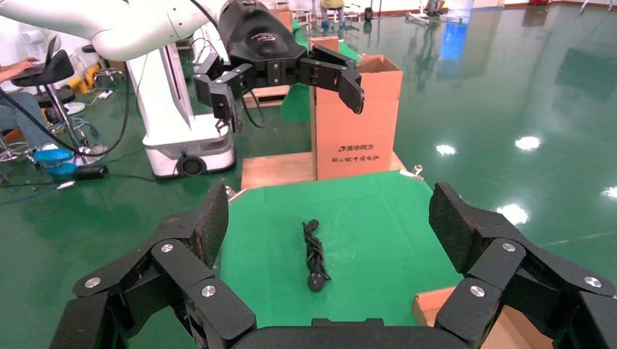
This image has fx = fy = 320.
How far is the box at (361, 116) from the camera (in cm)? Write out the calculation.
Real size ≈ 38.9 cm
Edge pixels: (311, 118), (396, 116)
Size in pixels = sqrt((396 - 311)^2 + (118 - 116)^2) = 85 px
Depth = focal length * real size / size in pixels = 320 * 38.9 / 85 = 146.4 cm
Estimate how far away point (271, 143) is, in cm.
238.9
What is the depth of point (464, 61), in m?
3.707
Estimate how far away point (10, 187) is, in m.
2.107
